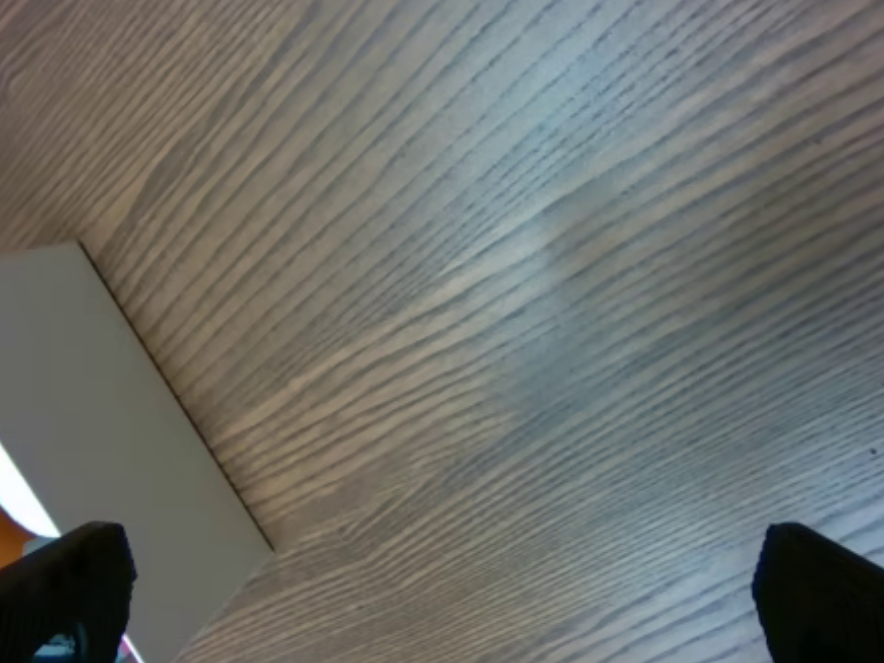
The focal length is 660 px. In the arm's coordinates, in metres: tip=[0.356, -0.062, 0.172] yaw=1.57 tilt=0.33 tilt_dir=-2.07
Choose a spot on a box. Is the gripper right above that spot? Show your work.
Box: pixel (15, 315)
Going straight down, the gripper lands at: (568, 291)
Offset right in the image ~ -0.226 m
Offset up in the image ~ -0.015 m
Image right, in the arm's axes = (cos(yaw), sin(yaw)) = (cos(1.57), sin(1.57)) = (0.001, 1.000)
Image up, in the arm's axes = (-sin(yaw), cos(yaw)) = (-1.000, 0.001)
Move = offset right * image right + offset up * image up = -0.226 * (0.001, 1.000) + (-0.015) * (-1.000, 0.001) = (0.015, -0.226) m
Goal = tip + move = (0.356, -0.062) + (0.015, -0.226) = (0.371, -0.288) m
Length of the move = sqrt(0.015**2 + (-0.226)**2) = 0.226 m
Lined up (within 0.02 m)? 0.226 >= 0.02, so no
